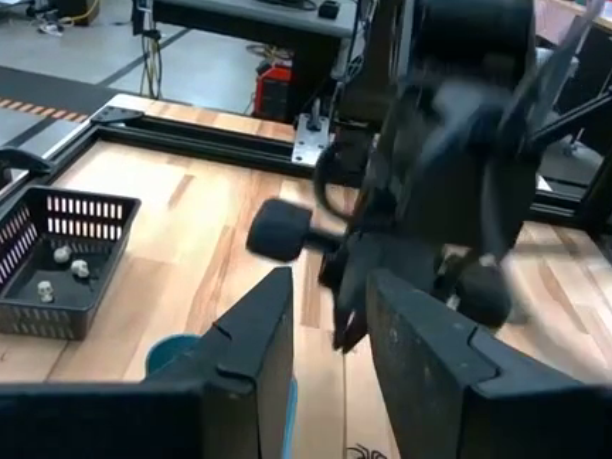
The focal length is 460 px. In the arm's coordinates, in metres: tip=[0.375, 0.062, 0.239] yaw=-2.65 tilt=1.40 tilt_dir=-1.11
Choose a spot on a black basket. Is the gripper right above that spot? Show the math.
Black basket: at (47, 261)
Where the gripper would land: below the picture
Gap right in the picture ≈ -0.211 m
Gap up in the picture ≈ 0.264 m
Picture right, in the arm's axes = (cos(yaw), sin(yaw)) = (cos(-2.65), sin(-2.65)) = (-0.882, -0.472)
Picture up, in the arm's axes = (-sin(yaw), cos(yaw)) = (0.472, -0.882)
Move = gap right × picture right + gap up × picture up = -0.211 × (-0.882, -0.472) + 0.264 × (0.472, -0.882) = (0.311, -0.133) m
New position = tip + move = (0.375, 0.062) + (0.311, -0.133) = (0.686, -0.071) m
Distance to move = √(0.311² + (-0.133)²) = 0.338 m
Lined up (within 0.02 m)? 0.338 ≥ 0.02, so no
